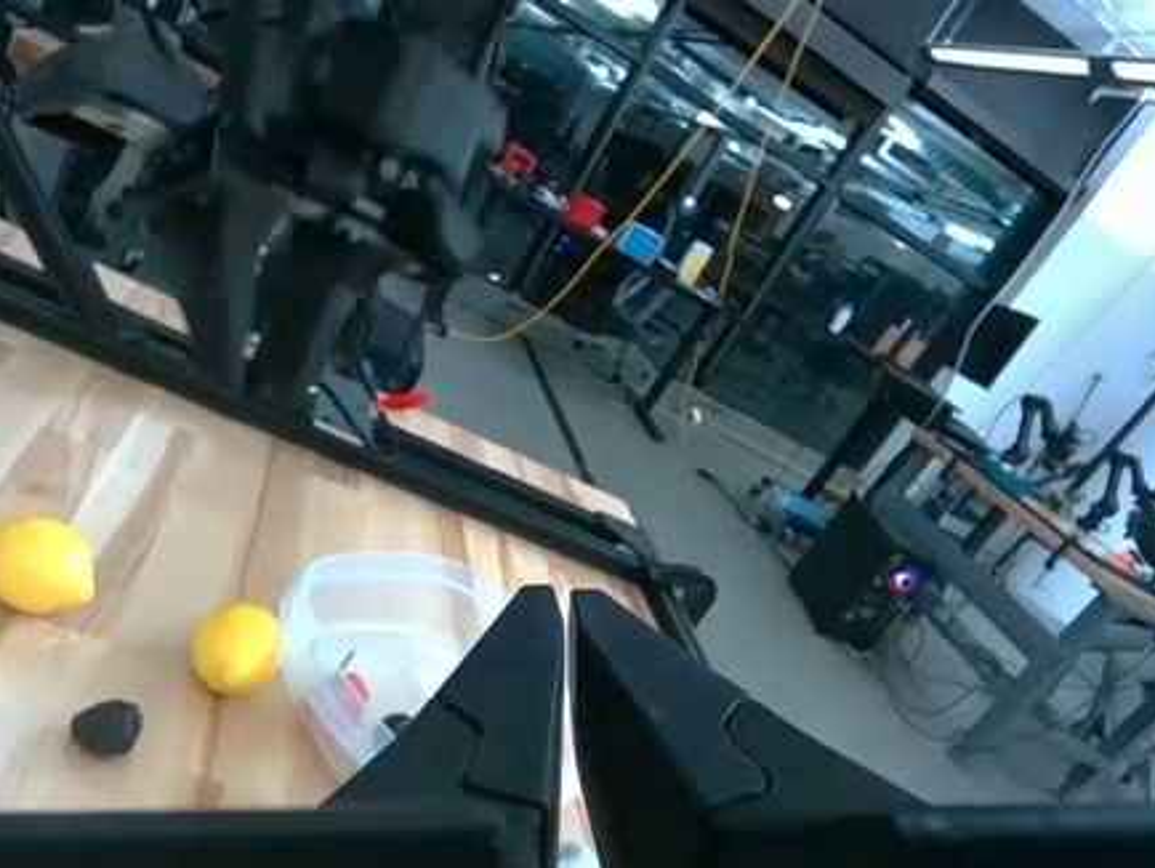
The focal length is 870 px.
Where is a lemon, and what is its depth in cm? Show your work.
Location: (35, 549)
Edges: (32, 517), (40, 612)
Span in pixels = sqrt((40 - 32)**2 + (612 - 517)**2) = 95 px
True span ~ 4.4 cm
Distance = focal length * true span / span in pixels = 870 * 4.4 / 95 = 40.3 cm
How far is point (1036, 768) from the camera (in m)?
3.436
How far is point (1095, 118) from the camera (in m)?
4.487
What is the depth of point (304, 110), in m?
0.284
